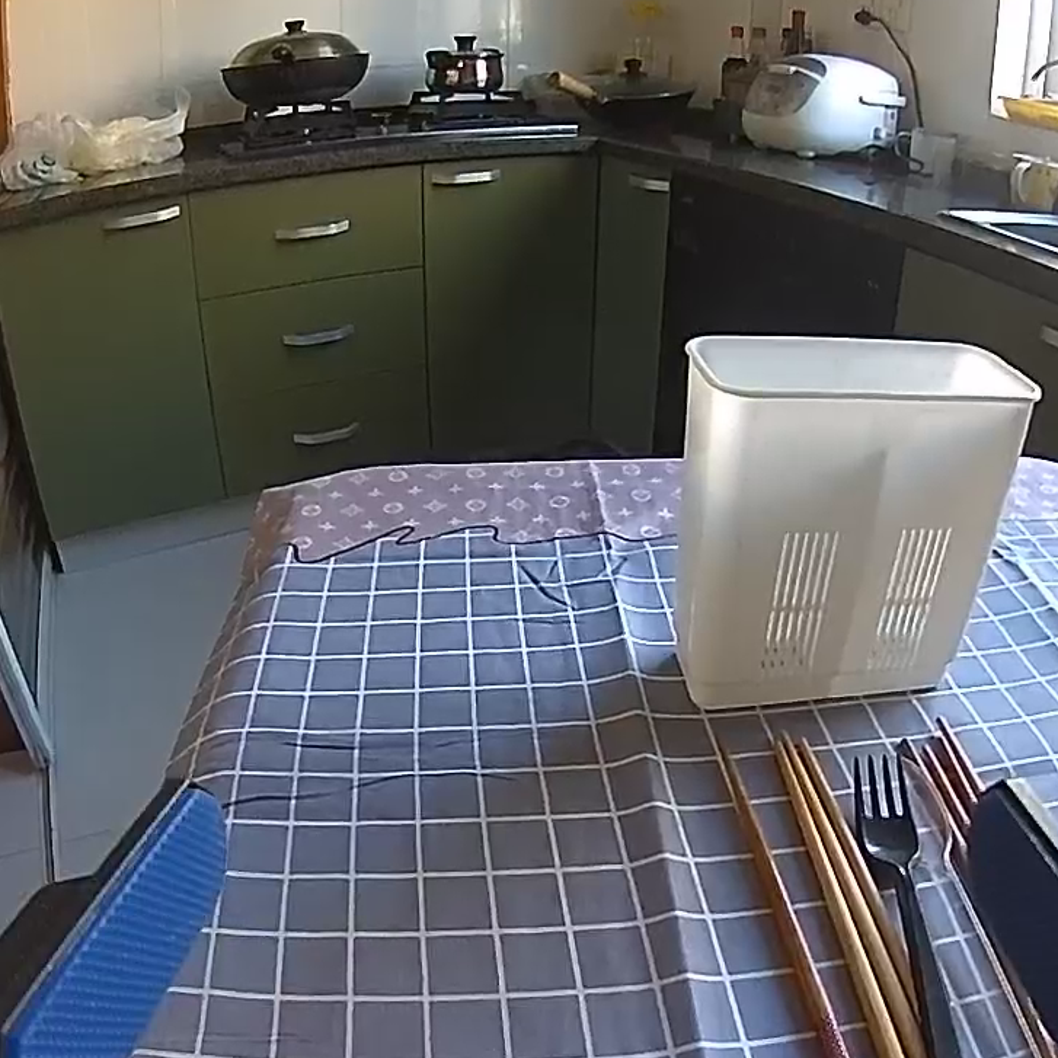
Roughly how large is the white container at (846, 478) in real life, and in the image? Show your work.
True span ≈ 16.9 cm
Edges: (846, 696), (866, 339)
Span in pixels = sqrt((866 - 846)^2 + (696 - 339)^2) = 358 px
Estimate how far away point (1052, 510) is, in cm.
60.5
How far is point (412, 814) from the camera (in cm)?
36.0
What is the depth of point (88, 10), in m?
1.551
